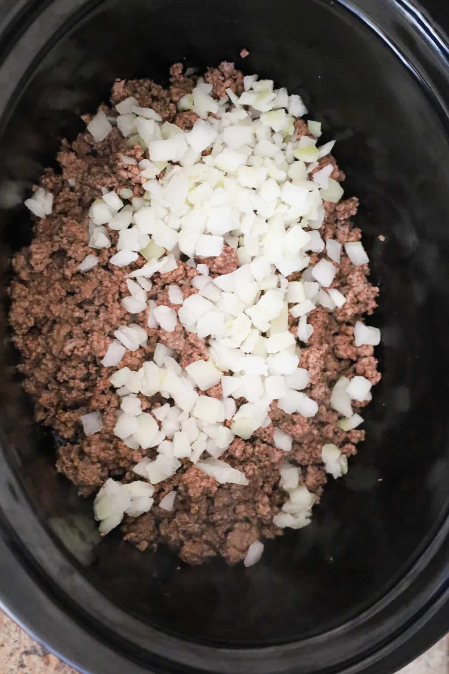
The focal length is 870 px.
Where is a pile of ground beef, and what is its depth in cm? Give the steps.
Position in the image: (94, 311)
Edges: (84, 119), (252, 540)
Size in pixels = √((252 - 84)² + (540 - 119)²) = 453 px
Real size ≈ 19.5 cm
Depth = focal length · real size / size in pixels = 870 · 19.5 / 453 = 37.5 cm
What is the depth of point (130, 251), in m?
0.37
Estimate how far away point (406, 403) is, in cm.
37.6
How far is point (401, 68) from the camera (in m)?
0.34
